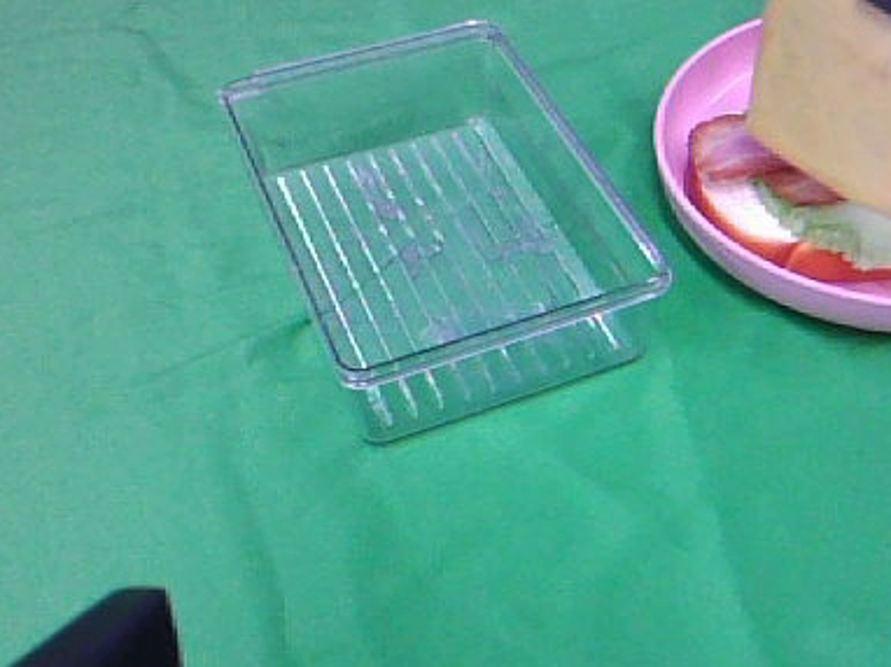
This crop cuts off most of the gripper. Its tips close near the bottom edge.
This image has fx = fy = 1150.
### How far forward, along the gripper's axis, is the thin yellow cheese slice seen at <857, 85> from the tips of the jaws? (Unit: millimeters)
339 millimeters from the fingertips.

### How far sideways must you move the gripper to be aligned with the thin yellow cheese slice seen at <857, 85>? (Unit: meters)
0.126 meters to the right, roughly.

